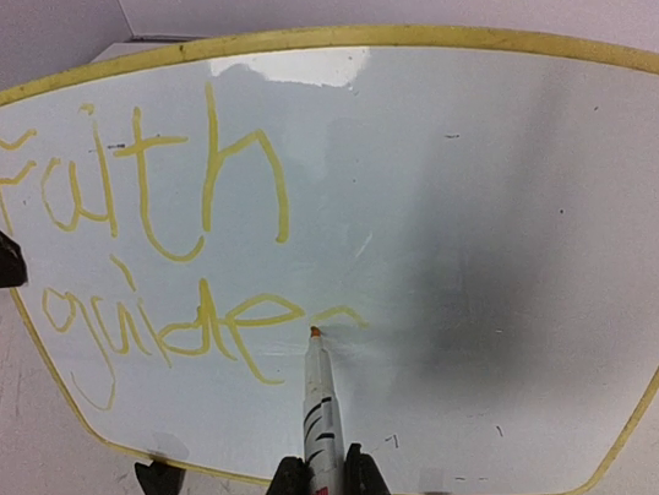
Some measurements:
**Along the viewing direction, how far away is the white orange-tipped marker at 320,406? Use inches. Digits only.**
4.2

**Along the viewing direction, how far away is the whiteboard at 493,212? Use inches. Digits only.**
4.8

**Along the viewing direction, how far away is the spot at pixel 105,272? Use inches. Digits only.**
6.3

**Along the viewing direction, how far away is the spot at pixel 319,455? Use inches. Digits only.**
3.6

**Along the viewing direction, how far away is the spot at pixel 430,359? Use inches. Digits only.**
6.0

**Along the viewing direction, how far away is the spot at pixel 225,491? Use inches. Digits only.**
8.8

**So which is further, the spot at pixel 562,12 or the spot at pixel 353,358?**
spot at pixel 562,12

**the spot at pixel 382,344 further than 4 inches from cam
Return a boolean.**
True

